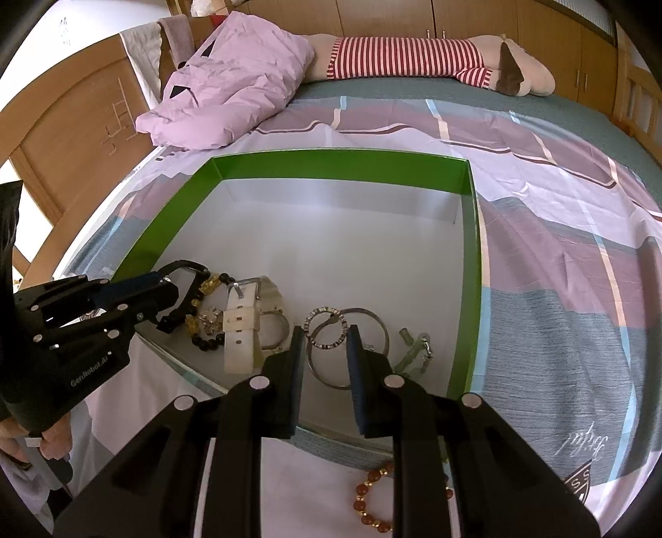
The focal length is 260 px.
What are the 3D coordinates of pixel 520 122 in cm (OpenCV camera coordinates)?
(39.1, -29.8, 33.8)

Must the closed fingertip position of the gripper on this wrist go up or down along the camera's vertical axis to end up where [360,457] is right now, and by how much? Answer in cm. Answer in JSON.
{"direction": "down", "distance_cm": 8.2}

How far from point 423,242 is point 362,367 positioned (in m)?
0.158

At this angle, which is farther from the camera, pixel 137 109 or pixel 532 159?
pixel 137 109

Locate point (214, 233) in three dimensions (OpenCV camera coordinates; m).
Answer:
(-0.134, -0.042, 0.281)

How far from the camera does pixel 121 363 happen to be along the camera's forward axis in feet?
0.281

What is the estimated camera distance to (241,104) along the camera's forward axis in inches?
17.76

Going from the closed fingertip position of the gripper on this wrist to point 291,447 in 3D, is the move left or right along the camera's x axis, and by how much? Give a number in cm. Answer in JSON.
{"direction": "left", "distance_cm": 2.5}

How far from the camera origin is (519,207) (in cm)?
20.4

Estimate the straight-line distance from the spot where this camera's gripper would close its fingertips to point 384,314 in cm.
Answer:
6.8

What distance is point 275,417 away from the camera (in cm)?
6.7

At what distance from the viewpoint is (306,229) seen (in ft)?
0.831

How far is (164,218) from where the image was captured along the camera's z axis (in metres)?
0.219

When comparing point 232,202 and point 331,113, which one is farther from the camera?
point 331,113

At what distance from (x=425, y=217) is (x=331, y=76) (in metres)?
0.746

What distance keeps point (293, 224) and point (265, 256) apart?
0.048 metres

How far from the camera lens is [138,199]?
1.305 ft

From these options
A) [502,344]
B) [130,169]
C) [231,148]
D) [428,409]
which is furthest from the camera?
[130,169]

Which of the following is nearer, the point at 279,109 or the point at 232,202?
the point at 232,202

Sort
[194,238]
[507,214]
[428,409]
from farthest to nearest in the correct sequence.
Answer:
[194,238], [507,214], [428,409]

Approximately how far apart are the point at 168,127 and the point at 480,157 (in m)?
0.600

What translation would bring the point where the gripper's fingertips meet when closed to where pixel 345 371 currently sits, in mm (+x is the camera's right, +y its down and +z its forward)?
(12, 33, 35)

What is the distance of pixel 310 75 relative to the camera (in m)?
0.666

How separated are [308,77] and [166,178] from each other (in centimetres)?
58.1

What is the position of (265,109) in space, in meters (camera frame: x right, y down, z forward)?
(-0.140, -0.363, 0.485)

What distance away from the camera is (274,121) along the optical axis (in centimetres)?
49.5

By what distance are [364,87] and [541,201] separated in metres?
0.571
